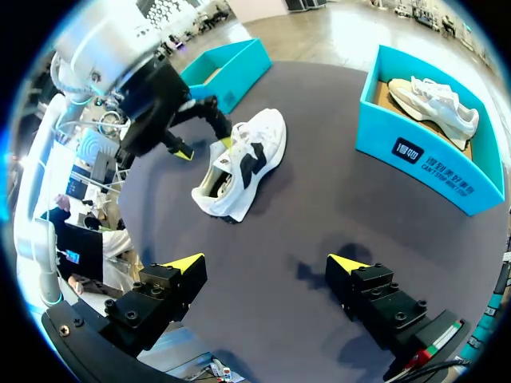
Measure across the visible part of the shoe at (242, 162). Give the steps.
Real size ≈ 12.8 cm
Endpoints: (213, 143), (263, 176)
Size in pixels = sqrt((263 - 213)^2 + (176 - 143)^2) = 60 px
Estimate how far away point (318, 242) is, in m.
0.302
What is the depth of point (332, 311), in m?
0.249
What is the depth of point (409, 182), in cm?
25.9
